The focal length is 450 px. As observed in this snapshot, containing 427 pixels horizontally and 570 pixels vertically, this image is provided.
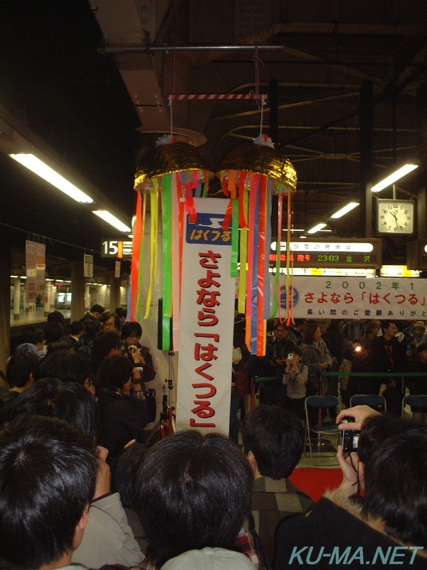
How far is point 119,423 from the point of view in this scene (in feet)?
10.4

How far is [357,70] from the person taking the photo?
624 cm

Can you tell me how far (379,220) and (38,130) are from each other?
207 inches

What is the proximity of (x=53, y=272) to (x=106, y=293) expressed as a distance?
6.17m

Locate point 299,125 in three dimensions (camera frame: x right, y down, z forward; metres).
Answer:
(1.74, -3.24, 9.04)

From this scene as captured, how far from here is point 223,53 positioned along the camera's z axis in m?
5.27

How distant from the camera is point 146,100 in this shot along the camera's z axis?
422 cm

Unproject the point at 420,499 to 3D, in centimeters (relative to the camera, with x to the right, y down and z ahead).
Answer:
(61, 64, 132)

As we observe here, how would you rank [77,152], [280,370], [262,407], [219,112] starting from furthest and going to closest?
1. [219,112]
2. [280,370]
3. [77,152]
4. [262,407]

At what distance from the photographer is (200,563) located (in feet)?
3.61

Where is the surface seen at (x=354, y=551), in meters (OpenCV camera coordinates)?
(0.40, 0.75, 1.26)

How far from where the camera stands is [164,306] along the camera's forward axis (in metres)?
3.34

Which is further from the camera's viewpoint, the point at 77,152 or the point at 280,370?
the point at 280,370

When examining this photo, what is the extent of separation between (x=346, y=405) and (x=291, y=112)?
5.69m

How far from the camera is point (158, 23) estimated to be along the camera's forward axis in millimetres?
3541

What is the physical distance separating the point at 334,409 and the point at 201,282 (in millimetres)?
5192

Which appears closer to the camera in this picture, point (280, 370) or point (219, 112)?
point (280, 370)

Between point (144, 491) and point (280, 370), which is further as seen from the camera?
point (280, 370)

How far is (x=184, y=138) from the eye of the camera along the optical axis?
5.62 meters

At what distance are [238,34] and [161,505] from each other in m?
5.24

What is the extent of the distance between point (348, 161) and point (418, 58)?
19.9ft

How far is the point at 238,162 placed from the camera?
9.37 ft

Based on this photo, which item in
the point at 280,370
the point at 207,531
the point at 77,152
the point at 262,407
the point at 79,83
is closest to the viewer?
the point at 207,531
